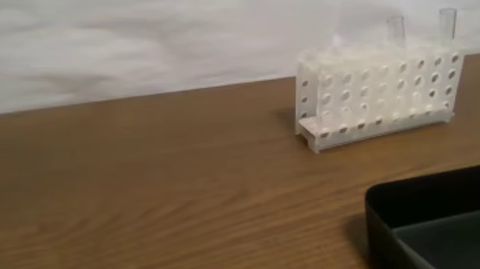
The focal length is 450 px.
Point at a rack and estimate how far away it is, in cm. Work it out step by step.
Location: (381, 96)
Edge pixels: (295, 98), (464, 58)
Size in pixels = √((464 − 295)² + (98 − 58)²) = 174 px
Physical size ≈ 18.7 cm
Distance from the camera = focal length × physical size ÷ size in pixels = 450 × 18.7 ÷ 174 = 48.4 cm
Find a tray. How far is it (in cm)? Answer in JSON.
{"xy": [439, 229], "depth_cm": 36.2}
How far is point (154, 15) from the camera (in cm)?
58.5
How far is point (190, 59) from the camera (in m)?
0.623
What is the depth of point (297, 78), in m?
0.480
